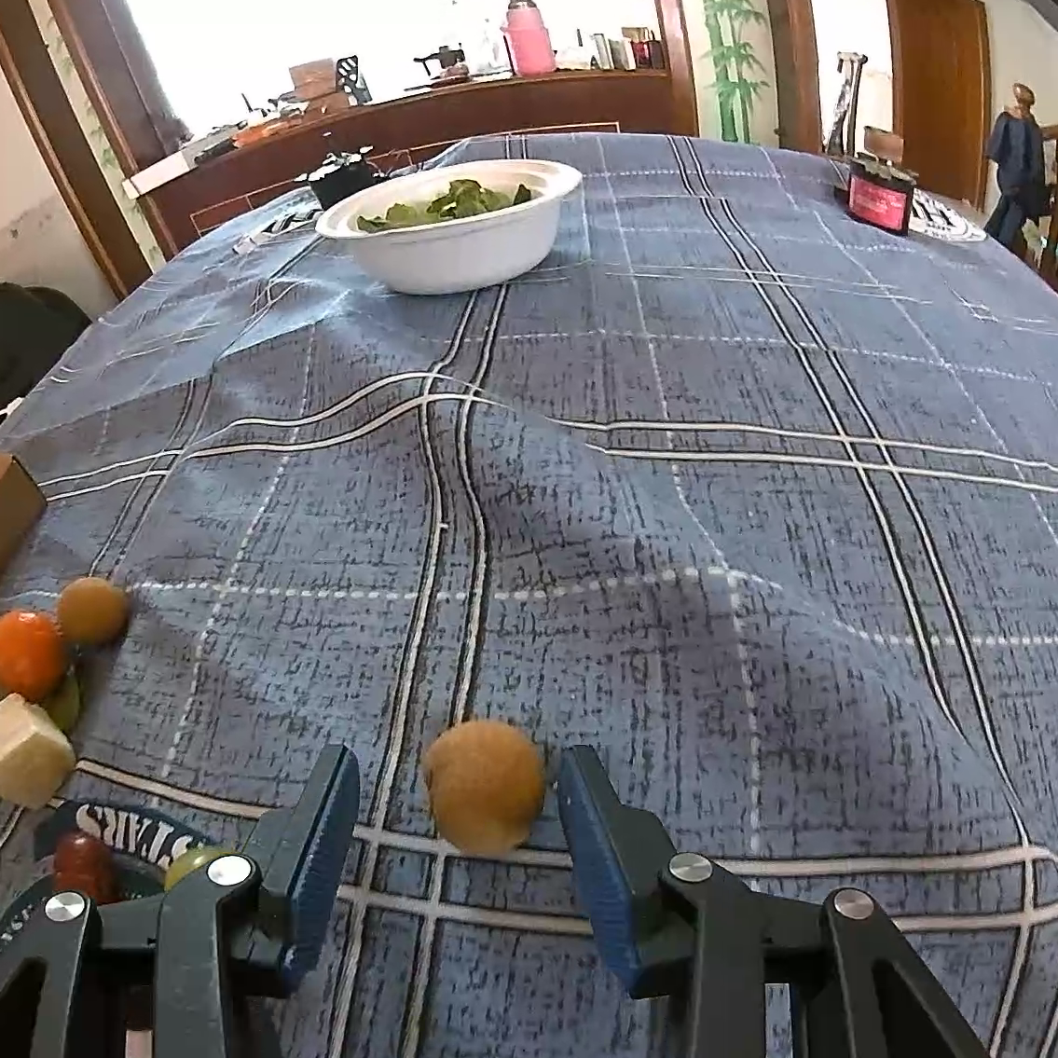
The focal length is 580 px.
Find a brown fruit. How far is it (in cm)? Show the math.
Location: (484, 769)
Edges: (430, 799), (543, 776)
Apparent size = sqrt((543 - 430)**2 + (799 - 776)**2) = 115 px
Real size ~ 2.4 cm
Depth = focal length * real size / apparent size = 580 * 2.4 / 115 = 12.1 cm
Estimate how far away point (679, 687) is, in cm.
13.1
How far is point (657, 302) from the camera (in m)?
0.239
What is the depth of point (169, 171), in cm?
87.9
